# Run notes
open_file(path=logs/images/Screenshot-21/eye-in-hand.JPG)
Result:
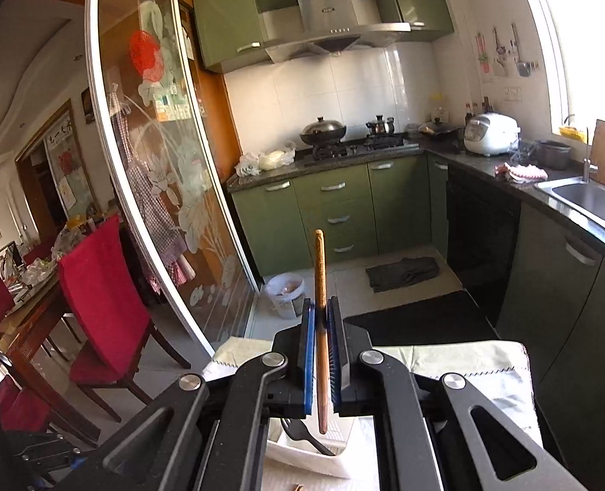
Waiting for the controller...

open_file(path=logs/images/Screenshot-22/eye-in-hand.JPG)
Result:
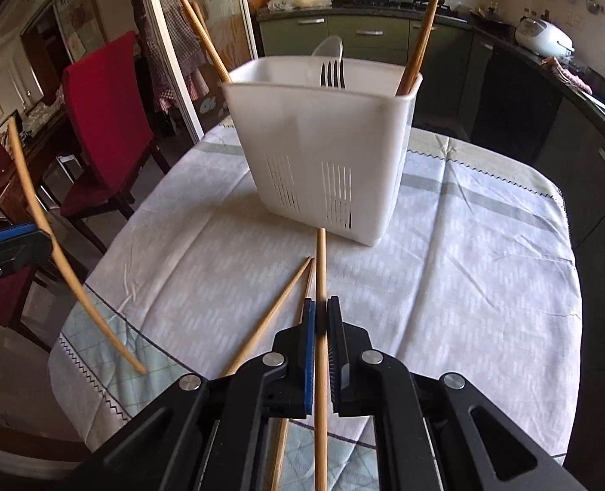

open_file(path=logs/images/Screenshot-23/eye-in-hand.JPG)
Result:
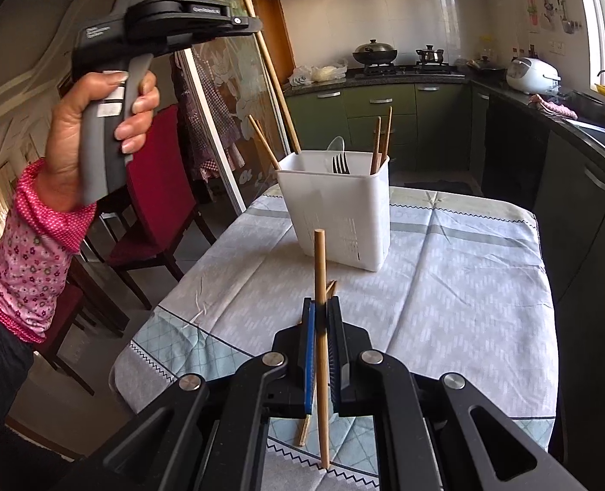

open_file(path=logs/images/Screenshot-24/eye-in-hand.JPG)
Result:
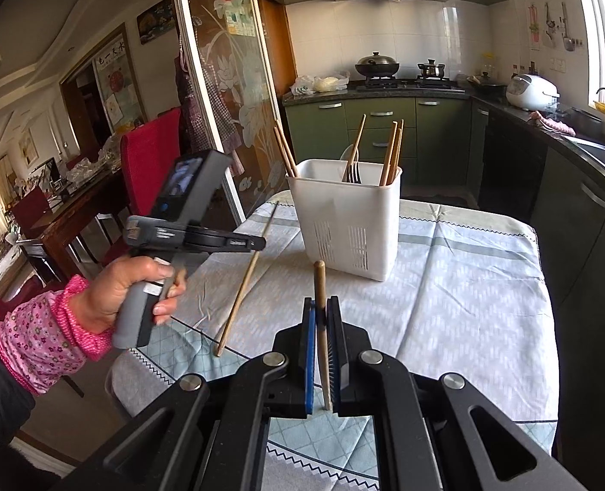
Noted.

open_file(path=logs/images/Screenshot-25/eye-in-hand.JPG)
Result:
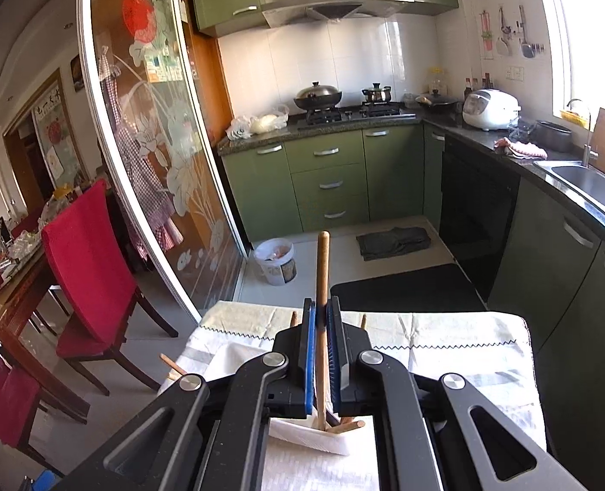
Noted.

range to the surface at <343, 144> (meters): 1.50
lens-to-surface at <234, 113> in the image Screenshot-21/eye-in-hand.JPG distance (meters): 1.89
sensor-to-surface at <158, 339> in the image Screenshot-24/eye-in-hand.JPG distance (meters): 0.36
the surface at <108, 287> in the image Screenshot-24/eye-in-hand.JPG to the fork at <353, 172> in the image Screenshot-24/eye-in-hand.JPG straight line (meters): 0.32
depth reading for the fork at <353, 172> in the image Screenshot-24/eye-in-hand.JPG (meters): 0.34
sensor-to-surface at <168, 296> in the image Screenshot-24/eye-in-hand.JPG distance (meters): 0.24
